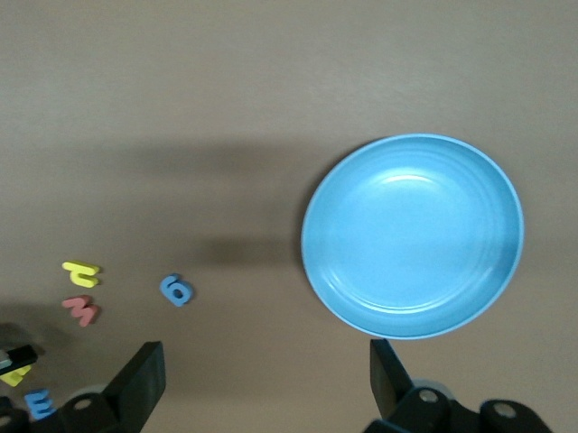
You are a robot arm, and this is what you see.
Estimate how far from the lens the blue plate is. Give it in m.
0.335 m
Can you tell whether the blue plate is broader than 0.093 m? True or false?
True
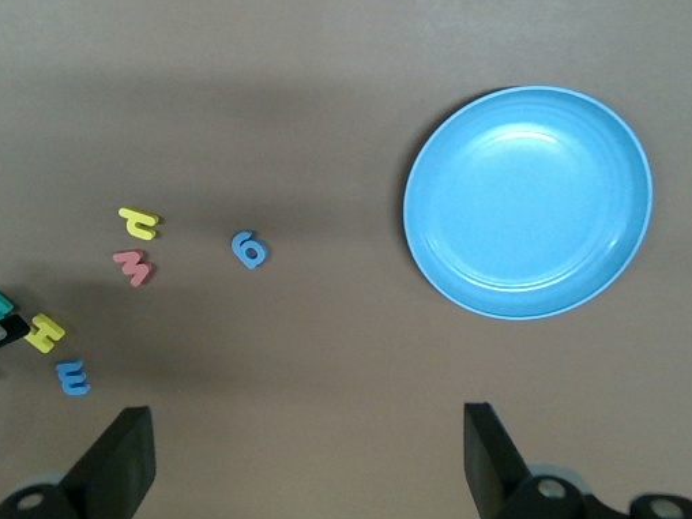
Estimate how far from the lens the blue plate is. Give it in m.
0.443 m
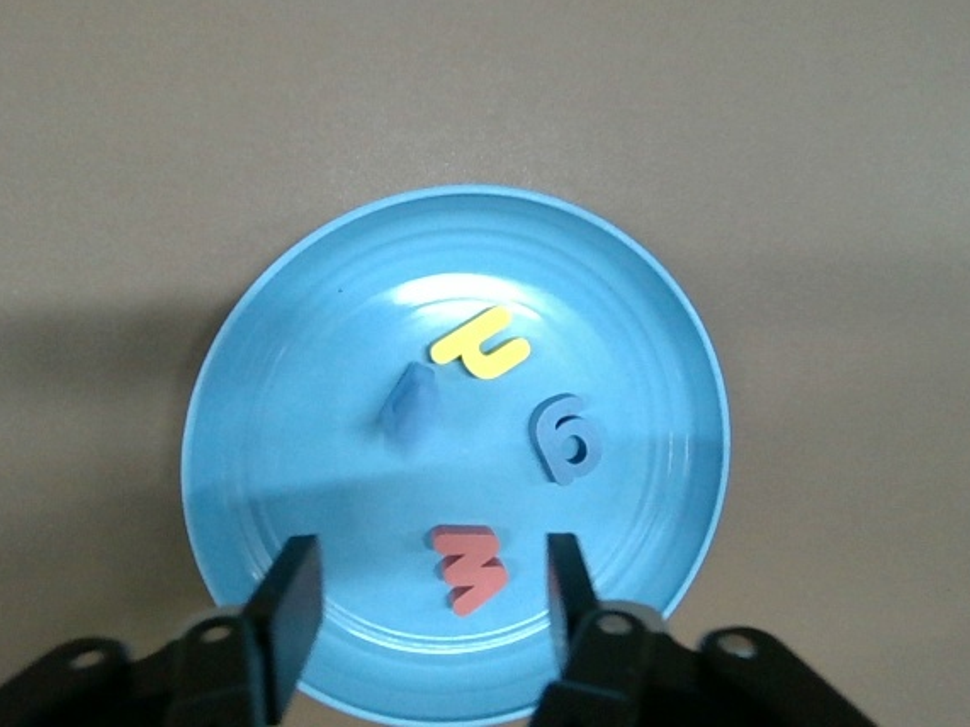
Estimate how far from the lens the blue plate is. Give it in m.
0.238 m
